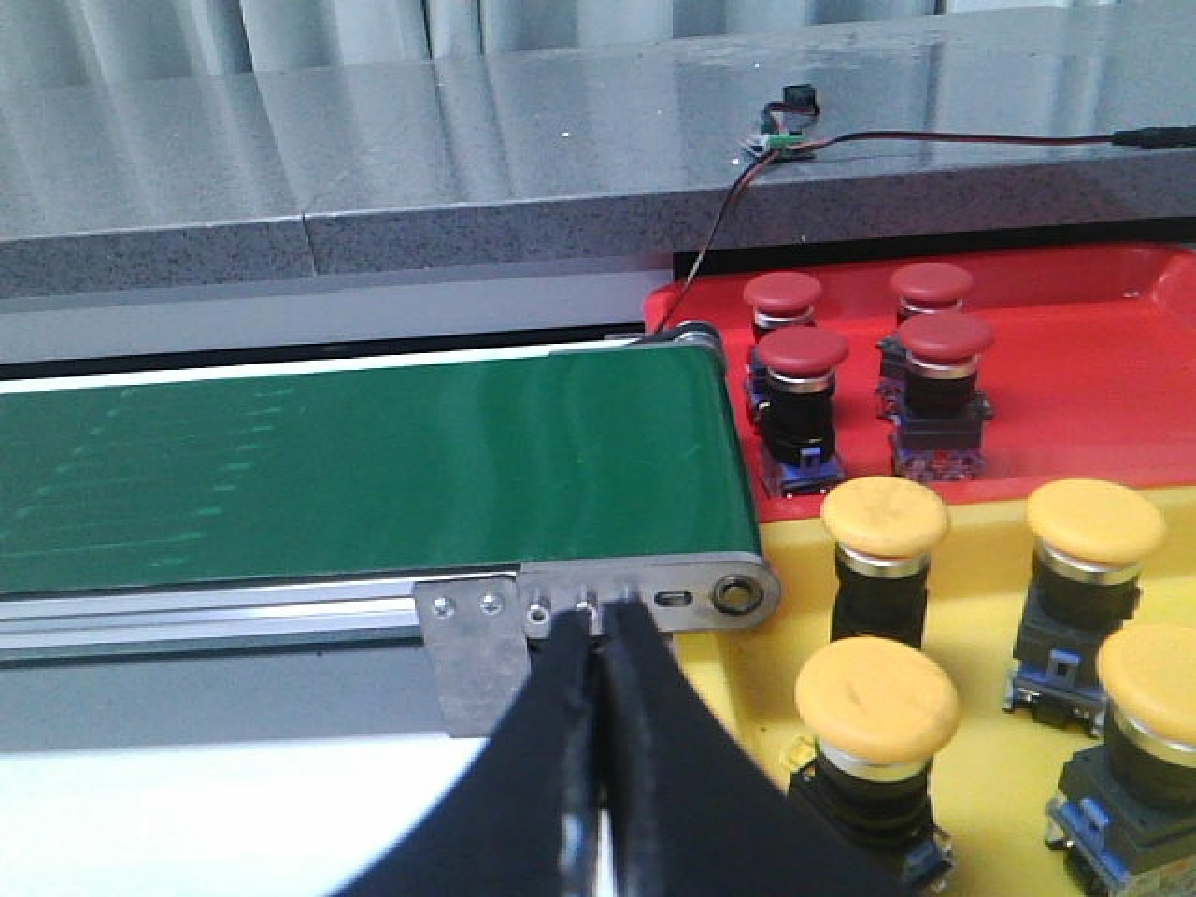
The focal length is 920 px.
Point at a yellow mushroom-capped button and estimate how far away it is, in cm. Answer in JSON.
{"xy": [873, 699], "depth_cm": 22.2}
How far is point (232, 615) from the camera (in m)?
0.30
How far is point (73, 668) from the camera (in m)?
0.37
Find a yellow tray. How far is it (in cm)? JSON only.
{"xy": [995, 776], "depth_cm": 28.8}
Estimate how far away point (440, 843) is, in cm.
6.7
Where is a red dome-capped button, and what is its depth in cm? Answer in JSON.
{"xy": [791, 350], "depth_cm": 38.5}
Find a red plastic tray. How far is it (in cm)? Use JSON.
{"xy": [1090, 363], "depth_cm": 50.6}
